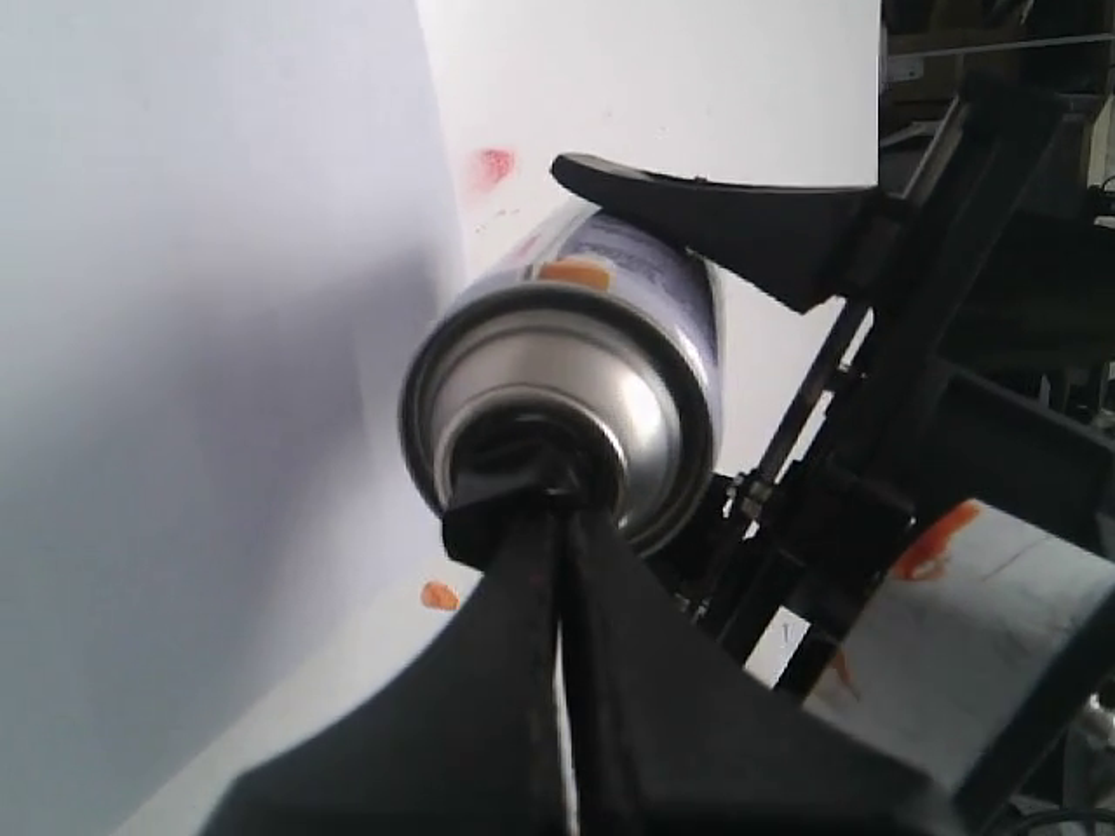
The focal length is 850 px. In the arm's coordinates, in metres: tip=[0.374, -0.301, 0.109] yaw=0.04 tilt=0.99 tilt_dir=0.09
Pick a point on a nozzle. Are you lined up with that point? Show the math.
Nozzle: at (520, 467)
Where the gripper would land if lowered vertically: (58, 423)
Gap right in the image ~ 0.003 m
Gap up in the image ~ 0.018 m, ignoring height (the point only appears below the landing spot because of the viewpoint)
Image right, in the arm's axes = (cos(yaw), sin(yaw)) = (cos(0.04), sin(0.04)) = (0.999, 0.040)
Image up, in the arm's axes = (-sin(yaw), cos(yaw)) = (-0.040, 0.999)
Move = gap right * image right + gap up * image up = 0.003 * (0.999, 0.040) + 0.018 * (-0.040, 0.999) = (0.002, 0.018) m
Goal = tip + move = (0.374, -0.301) + (0.002, 0.018) = (0.376, -0.283) m
Distance to move = sqrt(0.002**2 + 0.018**2) = 0.018 m
Lined up (within 0.02 m)? 0.018 < 0.02, so yes
